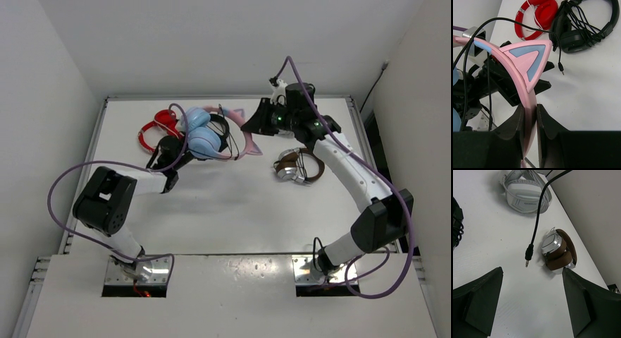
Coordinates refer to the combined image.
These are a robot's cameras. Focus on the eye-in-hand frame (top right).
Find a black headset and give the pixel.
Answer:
[587, 24]

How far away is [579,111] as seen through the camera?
0.40 meters

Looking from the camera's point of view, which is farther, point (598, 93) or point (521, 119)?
point (598, 93)

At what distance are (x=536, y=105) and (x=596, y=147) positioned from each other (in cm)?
10.8

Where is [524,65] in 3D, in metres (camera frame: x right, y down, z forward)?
(-0.012, -0.017, 0.129)

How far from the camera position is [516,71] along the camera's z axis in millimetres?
128

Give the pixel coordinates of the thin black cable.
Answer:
(464,66)

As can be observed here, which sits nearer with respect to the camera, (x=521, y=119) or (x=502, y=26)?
(x=521, y=119)

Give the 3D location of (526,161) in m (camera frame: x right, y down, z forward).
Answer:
(-0.039, 0.284, 0.498)

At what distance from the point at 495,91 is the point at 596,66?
0.904ft

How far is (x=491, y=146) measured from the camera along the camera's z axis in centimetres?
3.6

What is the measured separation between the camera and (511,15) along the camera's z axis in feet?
2.02

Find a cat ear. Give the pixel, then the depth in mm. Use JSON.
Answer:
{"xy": [531, 57], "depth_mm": 128}

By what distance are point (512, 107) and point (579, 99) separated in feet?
0.92

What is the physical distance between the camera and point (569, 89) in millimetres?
422

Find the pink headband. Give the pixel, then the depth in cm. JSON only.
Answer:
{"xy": [530, 91], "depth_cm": 13.0}

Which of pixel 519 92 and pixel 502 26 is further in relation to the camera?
pixel 502 26

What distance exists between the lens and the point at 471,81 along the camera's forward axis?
29.3 cm

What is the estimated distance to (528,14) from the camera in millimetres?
551

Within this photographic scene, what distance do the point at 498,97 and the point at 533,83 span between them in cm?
53.1

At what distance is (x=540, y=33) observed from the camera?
1.602ft
